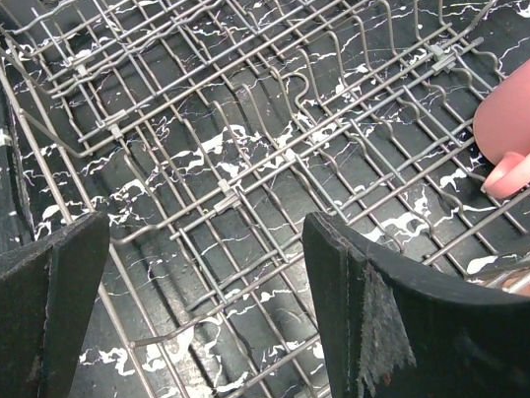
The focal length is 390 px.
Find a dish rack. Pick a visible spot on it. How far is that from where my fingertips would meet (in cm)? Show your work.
Where the fingertips would meet: at (206, 218), depth ≈ 14.9 cm
Dish rack: at (194, 42), depth ≈ 40.1 cm
Ahead = object depth − fingertip depth = 40.1 − 14.9 = 25.2 cm
Right of the fingertips ≈ -2.6 cm
Down from the fingertips ≈ -15.4 cm
Straight-line distance = √(ahead² + right² + down²) = √(25.2² + (-2.6)² + (-15.4)²) = 29.6 cm
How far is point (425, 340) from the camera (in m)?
0.064
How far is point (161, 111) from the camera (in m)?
0.377
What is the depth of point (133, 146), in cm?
36.9
